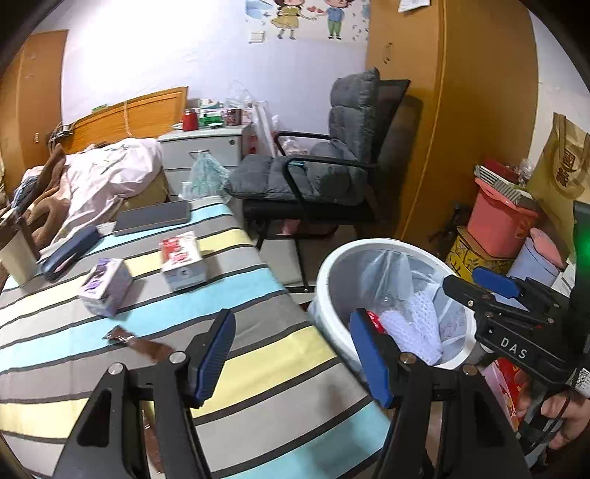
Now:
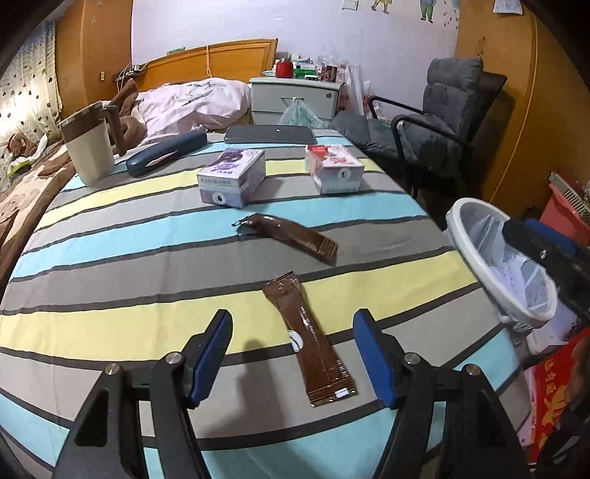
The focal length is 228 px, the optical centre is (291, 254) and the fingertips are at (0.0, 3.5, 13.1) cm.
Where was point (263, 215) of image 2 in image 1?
[121, 328]
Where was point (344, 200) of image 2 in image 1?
[190, 296]
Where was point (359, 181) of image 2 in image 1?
[203, 272]
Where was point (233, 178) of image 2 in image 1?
[96, 298]
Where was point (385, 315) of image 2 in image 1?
[207, 412]
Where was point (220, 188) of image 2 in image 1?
[93, 304]
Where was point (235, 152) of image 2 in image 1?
[104, 264]
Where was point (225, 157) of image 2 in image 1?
[97, 271]
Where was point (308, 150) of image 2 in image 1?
[162, 245]
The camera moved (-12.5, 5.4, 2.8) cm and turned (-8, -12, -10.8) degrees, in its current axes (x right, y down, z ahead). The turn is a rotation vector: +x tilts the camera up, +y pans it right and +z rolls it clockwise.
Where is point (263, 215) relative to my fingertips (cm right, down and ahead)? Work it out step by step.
Same point in image 1: (121, 328)
Lens distortion: too large to triangulate
Estimated depth ≈ 19.4 cm
Right of the camera = (x - centre x) * depth / focal length = (263 - 291) * 19.4 / 228 = -2.4 cm
Down from the camera = (y - centre y) * depth / focal length = (215 - 254) * 19.4 / 228 = -3.3 cm
From the fingertips = (right, down, depth) - fingertips = (-2.4, -3.3, 19.4) - (0.0, 3.5, 13.1) = (-2.4, -6.8, 6.3) cm
Is that point where the fingertips would close? no
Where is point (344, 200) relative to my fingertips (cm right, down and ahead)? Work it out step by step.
Same point in image 1: (190, 296)
Lens distortion: too large to triangulate
Estimated depth ≈ 24.0 cm
Right of the camera ≈ 5.8 cm
Down from the camera ≈ -5.9 cm
From the fingertips = (right, down, depth) - fingertips = (5.8, -5.9, 24.0) - (0.0, 3.5, 13.1) = (5.8, -9.4, 10.9) cm
Is that point where the fingertips would close? no
